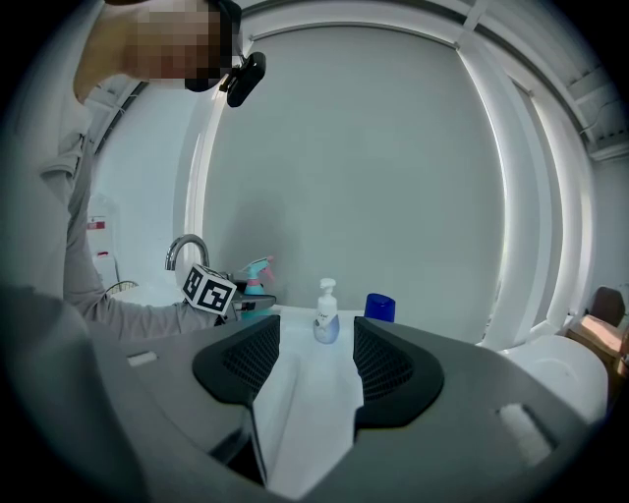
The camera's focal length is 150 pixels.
Prompt: What's the distance from my viewpoint to the point at (204,139)? Use a full sentence.
Response: The estimated depth of the point at (204,139) from the camera is 53.9 cm.

Prompt: Is the spray bottle at (255,275) more than 21 cm from where the picture was taken? True or false?
Response: true

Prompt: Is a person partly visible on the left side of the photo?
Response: Yes, on the left.

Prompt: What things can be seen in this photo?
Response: A white pump bottle, a spray bottle, a blue cup-like object, a curved metal faucet, a cube with black and white markers, and a person beside a large blind.

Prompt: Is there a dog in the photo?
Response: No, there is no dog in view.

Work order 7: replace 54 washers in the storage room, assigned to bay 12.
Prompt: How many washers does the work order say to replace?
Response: 54 washers

